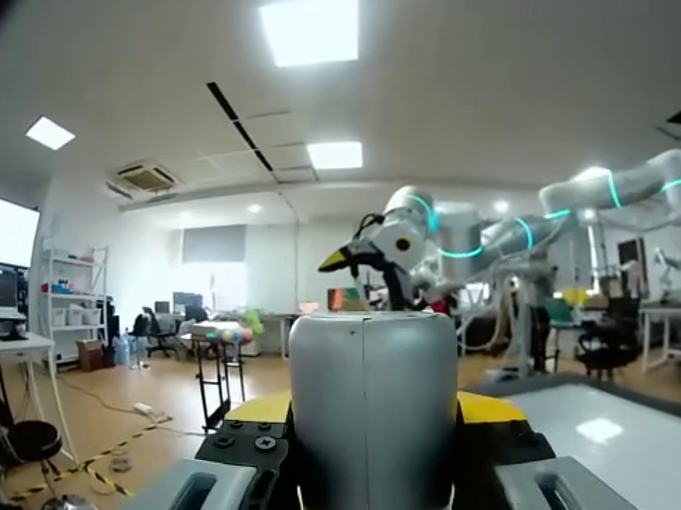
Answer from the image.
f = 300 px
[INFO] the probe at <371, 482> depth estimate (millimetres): 65
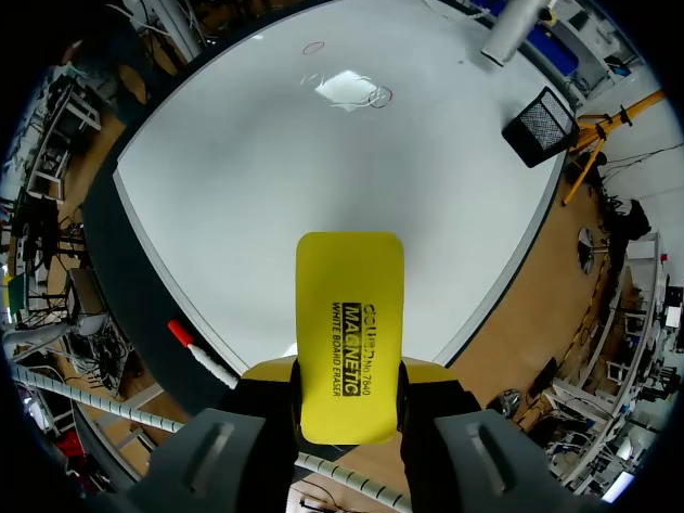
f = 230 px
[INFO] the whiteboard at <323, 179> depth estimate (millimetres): 232
